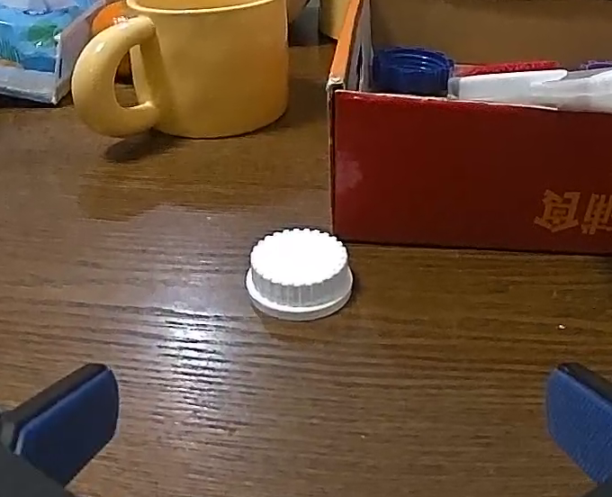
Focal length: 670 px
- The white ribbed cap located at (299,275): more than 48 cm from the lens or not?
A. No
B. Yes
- A
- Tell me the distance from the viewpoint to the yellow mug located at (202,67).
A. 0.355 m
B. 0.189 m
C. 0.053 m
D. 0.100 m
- A
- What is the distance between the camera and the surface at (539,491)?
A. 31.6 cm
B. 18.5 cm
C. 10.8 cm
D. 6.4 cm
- B
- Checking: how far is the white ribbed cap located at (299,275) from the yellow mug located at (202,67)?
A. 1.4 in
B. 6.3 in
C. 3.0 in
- B
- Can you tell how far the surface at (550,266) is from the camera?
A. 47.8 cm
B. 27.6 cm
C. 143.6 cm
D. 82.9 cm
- B
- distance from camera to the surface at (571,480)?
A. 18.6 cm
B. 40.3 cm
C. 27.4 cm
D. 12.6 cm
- A
